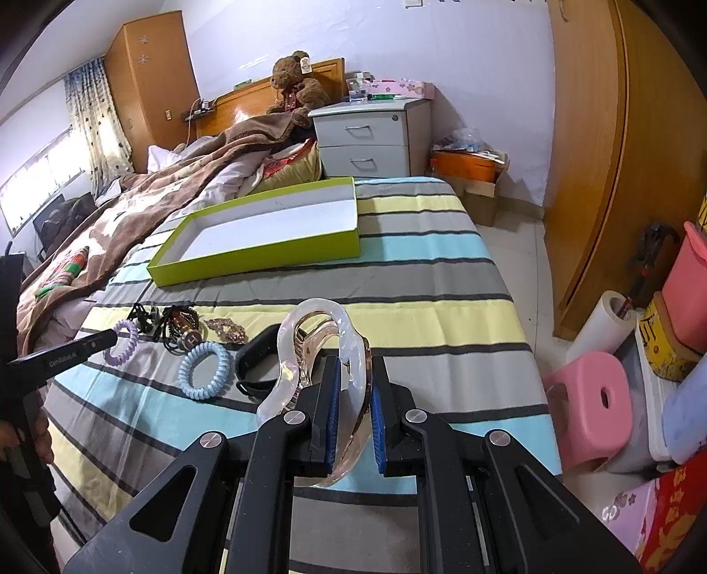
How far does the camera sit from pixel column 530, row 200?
approx. 115.2 centimetres
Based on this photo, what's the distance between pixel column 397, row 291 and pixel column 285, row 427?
approx. 18.3 centimetres
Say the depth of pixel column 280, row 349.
approx. 12.8 centimetres
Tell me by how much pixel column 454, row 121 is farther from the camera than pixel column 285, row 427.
approx. 100.5 centimetres
